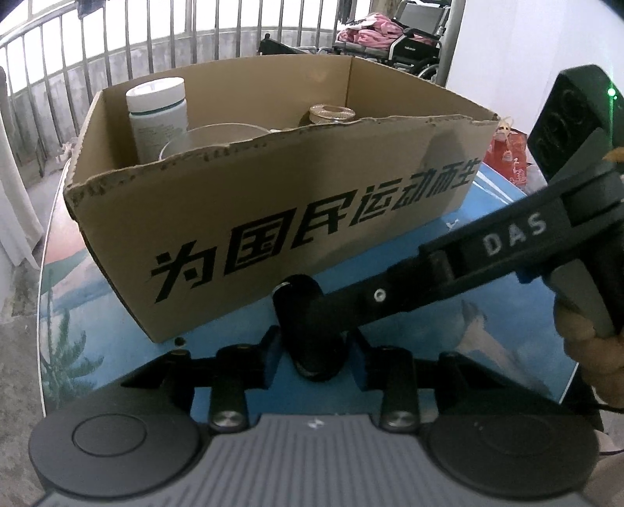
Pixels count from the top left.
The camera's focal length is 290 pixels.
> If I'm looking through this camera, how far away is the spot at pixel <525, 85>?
Approximately 0.939 m.
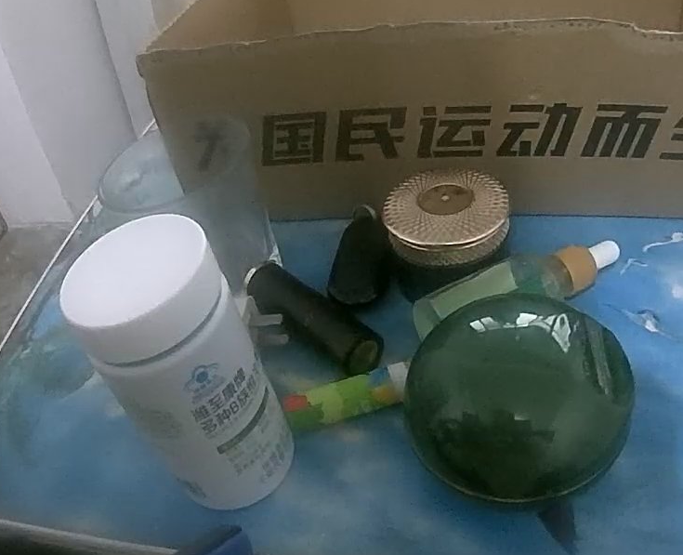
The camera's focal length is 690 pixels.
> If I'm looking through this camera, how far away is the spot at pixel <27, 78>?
Approximately 1.189 m.
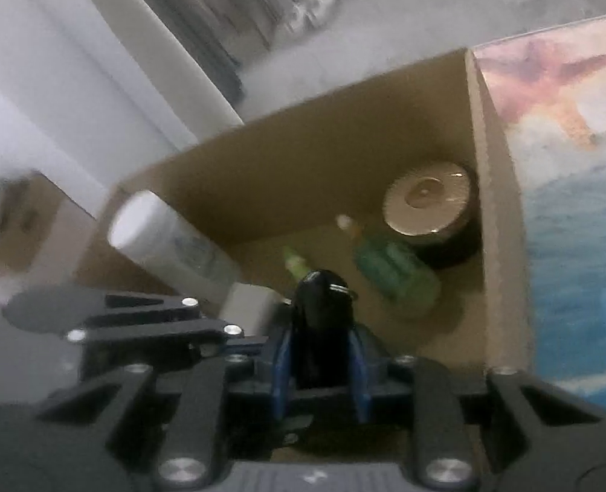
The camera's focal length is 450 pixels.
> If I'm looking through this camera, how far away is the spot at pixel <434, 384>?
Approximately 0.085 m.
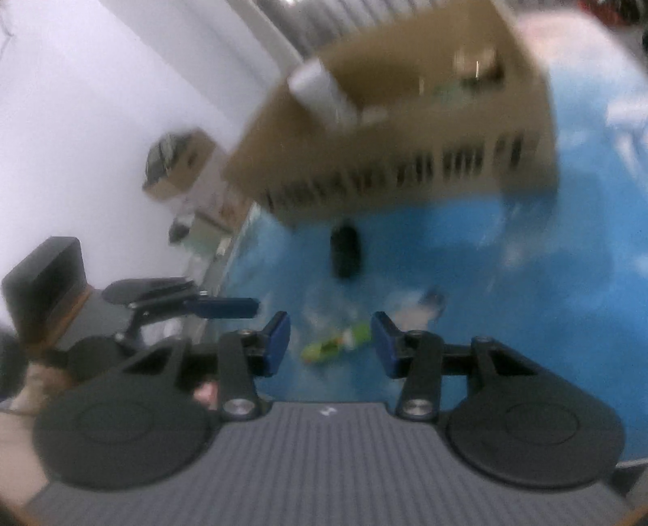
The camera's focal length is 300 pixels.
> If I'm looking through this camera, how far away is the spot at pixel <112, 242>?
Approximately 1.304 m.
